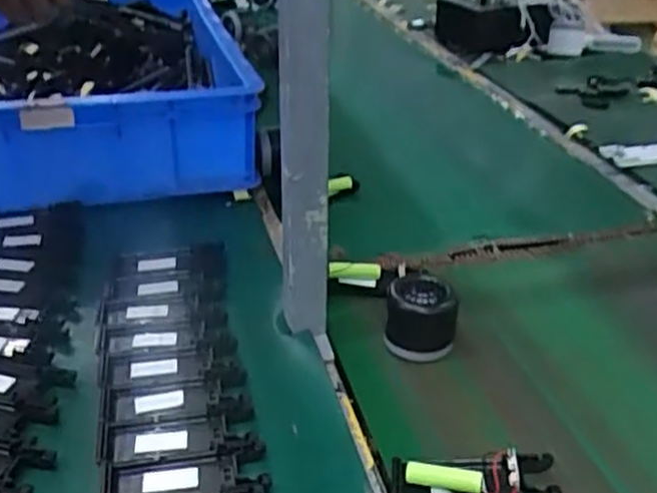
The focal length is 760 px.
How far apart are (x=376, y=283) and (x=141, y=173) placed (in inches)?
11.90

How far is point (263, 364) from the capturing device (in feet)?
1.889

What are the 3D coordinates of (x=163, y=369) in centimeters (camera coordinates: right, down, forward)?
(-12.6, 9.4, 57.2)

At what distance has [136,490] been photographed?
18.44 inches

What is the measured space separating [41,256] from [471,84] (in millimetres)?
829

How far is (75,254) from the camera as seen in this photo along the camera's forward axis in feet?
2.448

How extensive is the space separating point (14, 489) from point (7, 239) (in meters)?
0.365

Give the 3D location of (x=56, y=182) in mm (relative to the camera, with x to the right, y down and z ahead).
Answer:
(-293, -68, 813)

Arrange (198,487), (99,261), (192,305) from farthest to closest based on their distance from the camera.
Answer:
(99,261)
(192,305)
(198,487)

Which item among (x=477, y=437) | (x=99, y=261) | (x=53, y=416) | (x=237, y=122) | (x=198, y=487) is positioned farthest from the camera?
(x=237, y=122)

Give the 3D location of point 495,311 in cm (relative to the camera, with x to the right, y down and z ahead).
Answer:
(15.3, 6.0, 69.7)

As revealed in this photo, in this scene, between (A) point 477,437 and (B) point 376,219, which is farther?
(B) point 376,219

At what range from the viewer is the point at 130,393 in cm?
54.9

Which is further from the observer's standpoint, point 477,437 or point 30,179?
point 30,179

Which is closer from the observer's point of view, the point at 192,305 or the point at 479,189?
the point at 192,305

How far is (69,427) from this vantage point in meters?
0.513

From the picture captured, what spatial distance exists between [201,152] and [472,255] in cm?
32.0

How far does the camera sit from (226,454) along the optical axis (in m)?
0.491

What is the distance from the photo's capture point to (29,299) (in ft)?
2.205

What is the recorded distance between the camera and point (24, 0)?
0.666m

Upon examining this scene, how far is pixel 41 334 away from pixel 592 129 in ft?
2.532

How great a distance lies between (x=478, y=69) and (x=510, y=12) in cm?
20.8

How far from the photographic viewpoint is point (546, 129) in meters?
1.060
